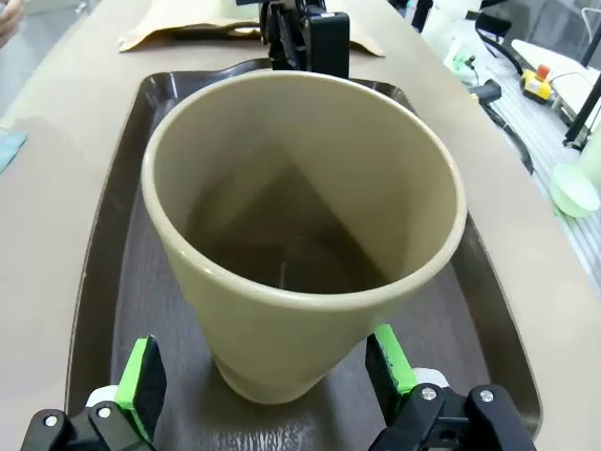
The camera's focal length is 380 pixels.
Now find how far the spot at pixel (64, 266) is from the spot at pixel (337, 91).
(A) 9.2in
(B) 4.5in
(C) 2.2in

(A)

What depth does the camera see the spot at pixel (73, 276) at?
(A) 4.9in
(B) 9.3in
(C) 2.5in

(B)

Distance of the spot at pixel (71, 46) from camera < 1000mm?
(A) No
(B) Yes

(B)

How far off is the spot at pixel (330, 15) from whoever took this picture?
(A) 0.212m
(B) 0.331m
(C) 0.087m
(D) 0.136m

(A)

